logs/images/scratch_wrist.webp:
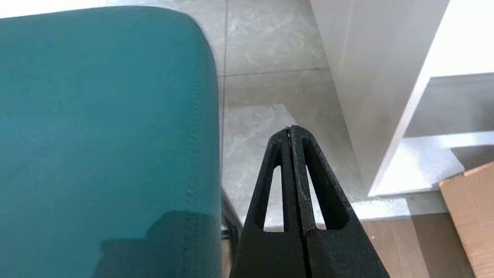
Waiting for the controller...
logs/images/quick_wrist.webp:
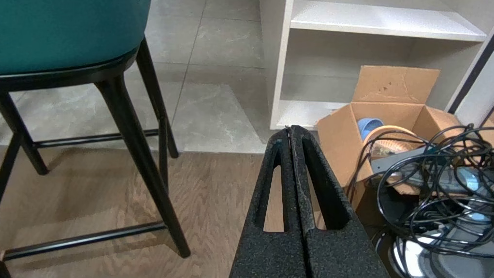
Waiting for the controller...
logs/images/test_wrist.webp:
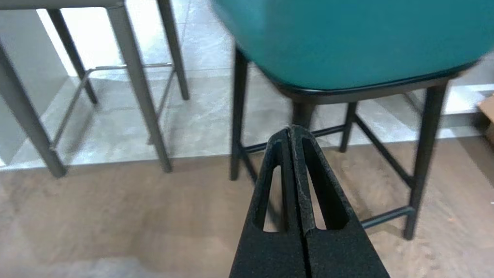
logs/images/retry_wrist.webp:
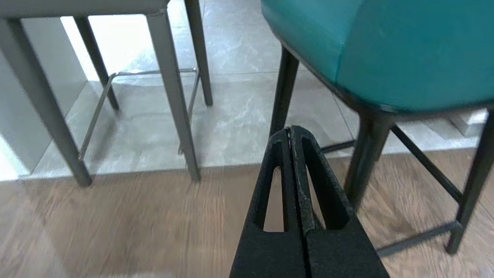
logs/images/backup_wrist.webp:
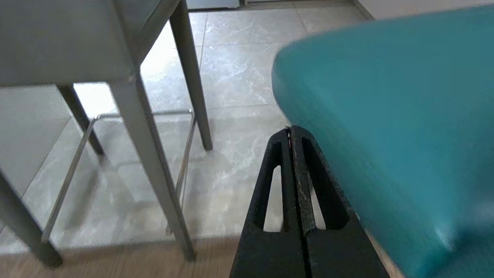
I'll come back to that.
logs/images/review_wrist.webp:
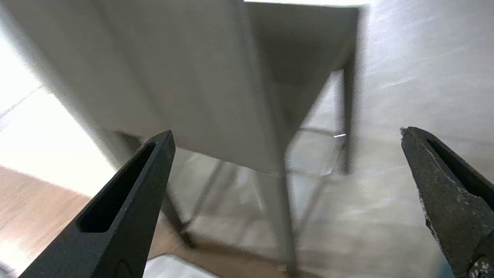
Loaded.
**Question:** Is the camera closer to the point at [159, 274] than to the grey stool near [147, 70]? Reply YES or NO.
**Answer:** NO.

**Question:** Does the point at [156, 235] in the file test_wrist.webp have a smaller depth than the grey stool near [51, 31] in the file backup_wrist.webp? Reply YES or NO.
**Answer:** NO.

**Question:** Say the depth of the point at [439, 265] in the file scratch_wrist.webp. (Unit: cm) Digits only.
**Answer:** 68.2

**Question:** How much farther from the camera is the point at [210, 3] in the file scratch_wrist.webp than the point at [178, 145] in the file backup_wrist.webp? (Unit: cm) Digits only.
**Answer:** 38.1

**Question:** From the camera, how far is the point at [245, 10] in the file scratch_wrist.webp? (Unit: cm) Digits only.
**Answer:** 146.9

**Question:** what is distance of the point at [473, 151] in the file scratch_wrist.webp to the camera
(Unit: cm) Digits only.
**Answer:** 74.1

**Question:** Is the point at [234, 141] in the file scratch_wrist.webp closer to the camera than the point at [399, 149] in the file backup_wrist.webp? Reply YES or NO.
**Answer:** NO.

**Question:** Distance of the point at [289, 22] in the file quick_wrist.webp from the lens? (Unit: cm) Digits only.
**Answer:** 79.8

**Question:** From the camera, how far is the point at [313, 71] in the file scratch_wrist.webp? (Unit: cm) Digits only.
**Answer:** 116.8

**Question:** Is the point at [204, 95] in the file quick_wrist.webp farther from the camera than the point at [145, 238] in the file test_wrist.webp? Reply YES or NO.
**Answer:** YES.

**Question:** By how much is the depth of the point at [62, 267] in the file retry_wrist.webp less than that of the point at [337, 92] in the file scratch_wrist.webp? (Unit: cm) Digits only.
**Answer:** 26.0

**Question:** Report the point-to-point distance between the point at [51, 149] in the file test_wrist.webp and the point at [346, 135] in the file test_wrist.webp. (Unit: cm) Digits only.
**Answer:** 92.1

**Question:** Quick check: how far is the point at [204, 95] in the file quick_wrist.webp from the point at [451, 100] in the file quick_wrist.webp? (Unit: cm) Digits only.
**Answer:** 91.8

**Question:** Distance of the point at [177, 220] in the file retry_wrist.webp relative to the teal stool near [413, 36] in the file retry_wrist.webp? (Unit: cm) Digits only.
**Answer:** 78.6

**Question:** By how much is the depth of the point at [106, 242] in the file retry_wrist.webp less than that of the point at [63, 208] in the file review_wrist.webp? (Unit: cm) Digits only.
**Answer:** 30.4

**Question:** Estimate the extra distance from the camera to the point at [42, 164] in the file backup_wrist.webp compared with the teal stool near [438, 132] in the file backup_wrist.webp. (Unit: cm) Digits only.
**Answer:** 89.1

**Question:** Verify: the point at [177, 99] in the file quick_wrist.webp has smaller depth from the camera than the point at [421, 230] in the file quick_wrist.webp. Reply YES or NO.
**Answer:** NO.

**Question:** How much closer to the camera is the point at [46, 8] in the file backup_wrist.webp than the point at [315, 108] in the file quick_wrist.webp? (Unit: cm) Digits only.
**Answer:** 71.0

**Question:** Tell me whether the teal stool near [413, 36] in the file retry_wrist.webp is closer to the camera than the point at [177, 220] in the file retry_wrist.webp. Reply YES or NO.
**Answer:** YES.

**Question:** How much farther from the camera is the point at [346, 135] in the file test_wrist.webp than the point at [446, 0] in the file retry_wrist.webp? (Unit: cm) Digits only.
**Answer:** 74.3

